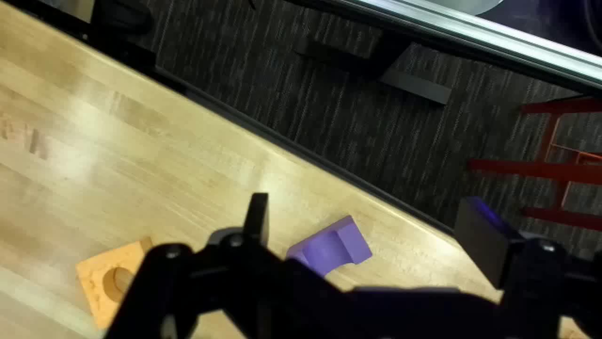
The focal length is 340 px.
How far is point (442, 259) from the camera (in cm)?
35.7
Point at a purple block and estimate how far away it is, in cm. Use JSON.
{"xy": [335, 247], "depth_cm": 34.1}
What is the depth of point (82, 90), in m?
0.375
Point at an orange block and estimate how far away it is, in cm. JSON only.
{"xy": [99, 269], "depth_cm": 36.1}
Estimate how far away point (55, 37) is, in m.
0.373
